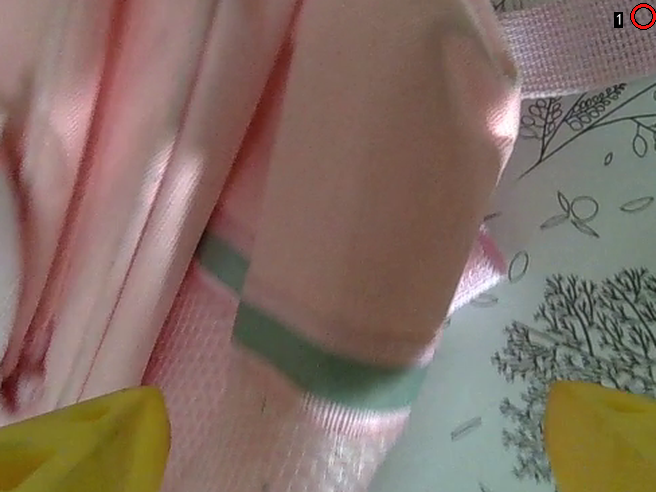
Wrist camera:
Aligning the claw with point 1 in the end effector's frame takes 2.6 in to the right and 2.4 in up.
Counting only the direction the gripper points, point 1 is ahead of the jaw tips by 2.1 in.
